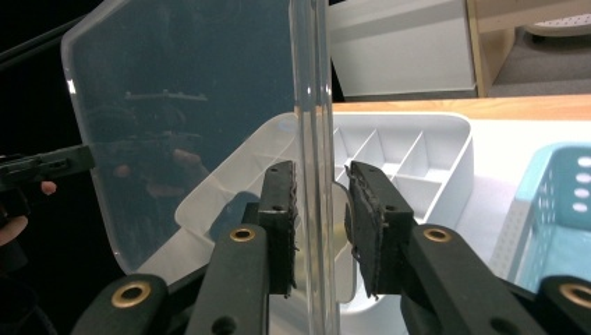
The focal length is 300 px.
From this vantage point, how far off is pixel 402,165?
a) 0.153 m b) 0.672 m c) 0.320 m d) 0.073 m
c
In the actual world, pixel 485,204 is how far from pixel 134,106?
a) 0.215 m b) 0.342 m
b
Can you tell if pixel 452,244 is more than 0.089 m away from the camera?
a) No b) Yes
a
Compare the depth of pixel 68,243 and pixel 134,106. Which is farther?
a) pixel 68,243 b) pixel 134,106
a
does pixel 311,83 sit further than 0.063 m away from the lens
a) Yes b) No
a
